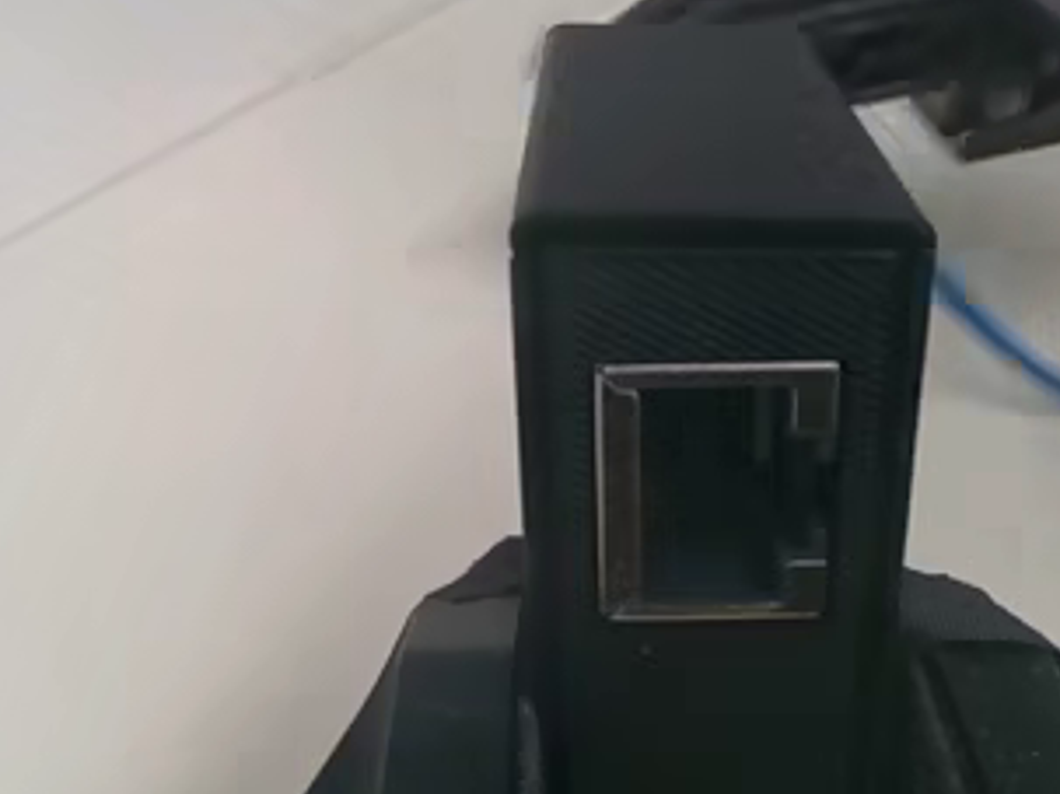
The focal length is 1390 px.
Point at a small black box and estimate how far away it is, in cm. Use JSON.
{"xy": [718, 243], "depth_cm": 6.9}
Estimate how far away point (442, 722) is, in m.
0.072
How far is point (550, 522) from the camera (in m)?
0.073
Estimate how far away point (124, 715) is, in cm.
22.5
